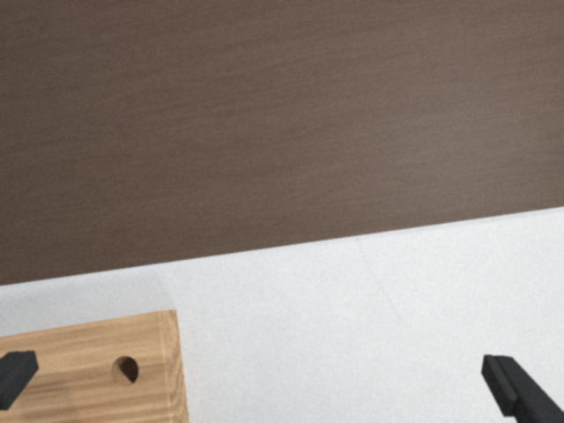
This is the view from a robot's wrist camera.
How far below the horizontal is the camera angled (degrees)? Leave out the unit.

77

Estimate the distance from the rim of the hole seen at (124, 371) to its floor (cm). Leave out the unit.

1.4

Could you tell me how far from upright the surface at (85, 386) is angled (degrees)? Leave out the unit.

90

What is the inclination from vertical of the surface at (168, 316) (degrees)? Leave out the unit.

0

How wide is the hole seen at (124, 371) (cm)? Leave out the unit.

1.0

